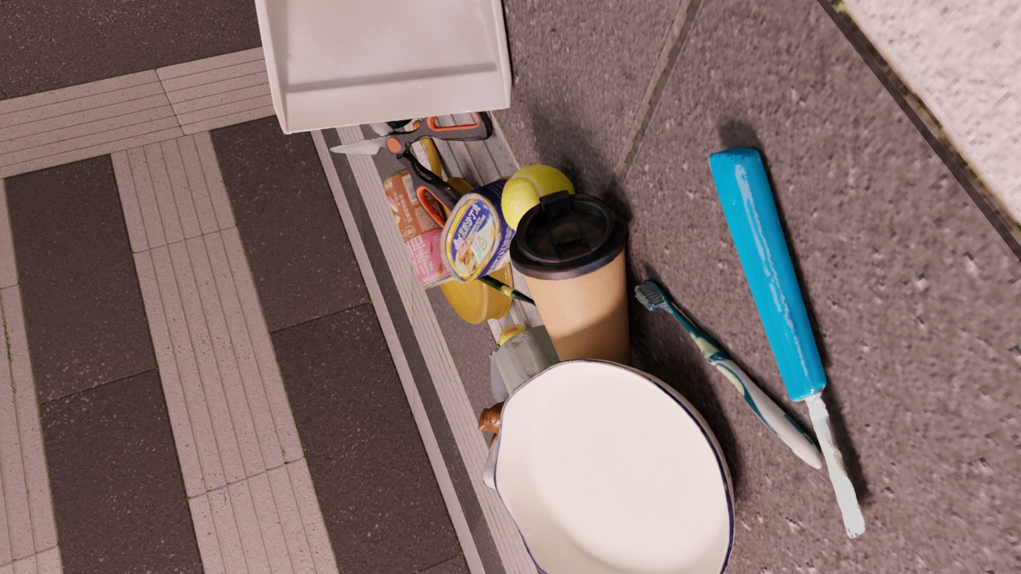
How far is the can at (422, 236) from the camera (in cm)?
92.0
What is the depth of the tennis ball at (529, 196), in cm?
63.5
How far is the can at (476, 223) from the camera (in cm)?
80.0
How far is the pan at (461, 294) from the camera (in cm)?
101.4
